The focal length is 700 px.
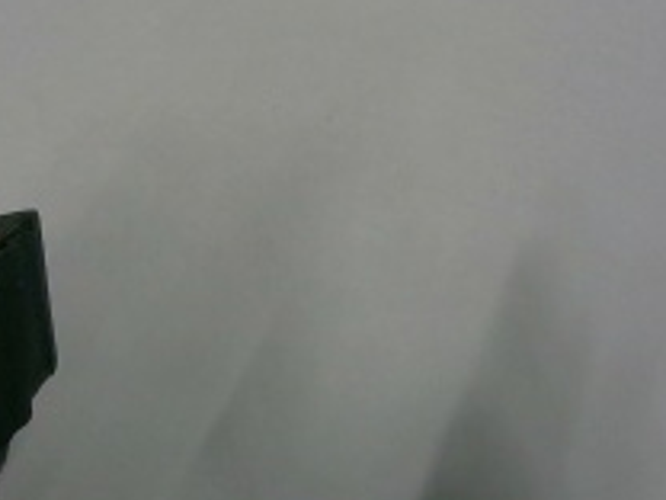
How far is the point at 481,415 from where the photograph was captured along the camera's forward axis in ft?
0.452

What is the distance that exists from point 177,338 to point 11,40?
0.089m

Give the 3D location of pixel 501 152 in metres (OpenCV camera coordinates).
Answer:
(0.040, -0.024, 0.165)

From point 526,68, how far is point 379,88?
0.130 feet

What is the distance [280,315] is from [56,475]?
51 mm

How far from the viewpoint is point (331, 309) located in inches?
5.69

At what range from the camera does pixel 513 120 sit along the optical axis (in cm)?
17.0

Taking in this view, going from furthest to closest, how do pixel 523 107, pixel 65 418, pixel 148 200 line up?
pixel 523 107
pixel 148 200
pixel 65 418

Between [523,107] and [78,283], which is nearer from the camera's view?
[78,283]

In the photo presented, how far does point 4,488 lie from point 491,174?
0.119 metres

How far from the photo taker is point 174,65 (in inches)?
6.60

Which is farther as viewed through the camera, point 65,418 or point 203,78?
point 203,78

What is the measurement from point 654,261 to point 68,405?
127 mm

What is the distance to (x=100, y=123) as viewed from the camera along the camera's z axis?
159 millimetres

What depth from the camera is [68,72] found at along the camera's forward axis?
164 millimetres

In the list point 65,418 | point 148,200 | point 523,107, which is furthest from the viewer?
point 523,107

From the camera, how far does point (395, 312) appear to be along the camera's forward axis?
14.5 cm

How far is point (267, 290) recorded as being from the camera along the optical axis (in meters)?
0.145

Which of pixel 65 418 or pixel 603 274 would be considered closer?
pixel 65 418

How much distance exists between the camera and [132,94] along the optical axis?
6.41 inches

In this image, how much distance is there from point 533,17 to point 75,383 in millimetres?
146

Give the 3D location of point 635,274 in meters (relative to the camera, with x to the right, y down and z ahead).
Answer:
(0.067, 0.005, 0.154)

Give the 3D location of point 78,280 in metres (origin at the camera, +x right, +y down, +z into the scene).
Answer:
(-0.052, 0.006, 0.142)
